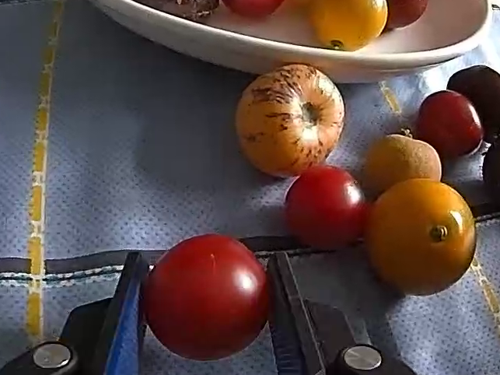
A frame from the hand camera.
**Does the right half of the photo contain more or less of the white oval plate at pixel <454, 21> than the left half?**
more

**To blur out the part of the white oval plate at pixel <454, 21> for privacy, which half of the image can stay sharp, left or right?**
left

